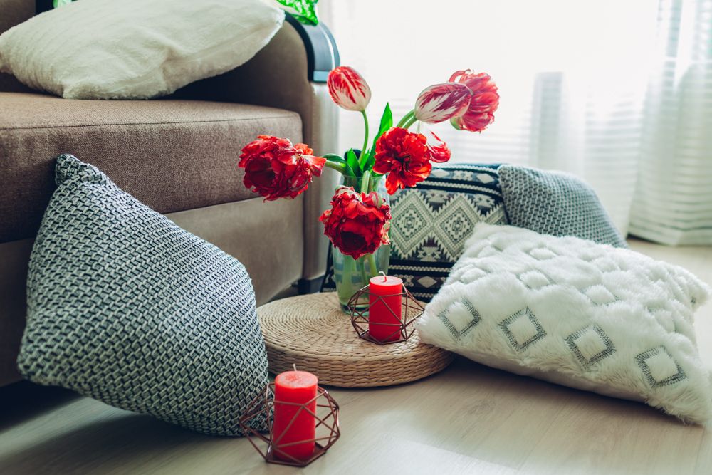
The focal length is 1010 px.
Query: In this image, which is closer: the geometric metal candle holder at (277, 447) or the glass vase?
Result: When the geometric metal candle holder at (277, 447) and the glass vase are compared by distance to the camera, the closer is the geometric metal candle holder.
Query: Can you measure the glass vase at (367, 262) to the geometric metal candle holder at (277, 447), in feet?
Result: The segment joining the glass vase at (367, 262) and the geometric metal candle holder at (277, 447) has a length of 1.5 feet.
Query: Order the red pillar candle at (292, 410) and the flower bouquet by distance to the camera: which is closest?
Result: Of the red pillar candle at (292, 410) and the flower bouquet, the lower depth value goes to the red pillar candle.
Query: Depth reading at pixel (467, 342), in feet?
Result: From the viewpoint of this photo, pixel (467, 342) is 5.6 feet away.
Query: Which object has the greater depth, the woven rattan pouf or the geometric patterned cushion at (139, 309)?
Result: Between the woven rattan pouf and the geometric patterned cushion at (139, 309), the one lying at greater depth is the woven rattan pouf.
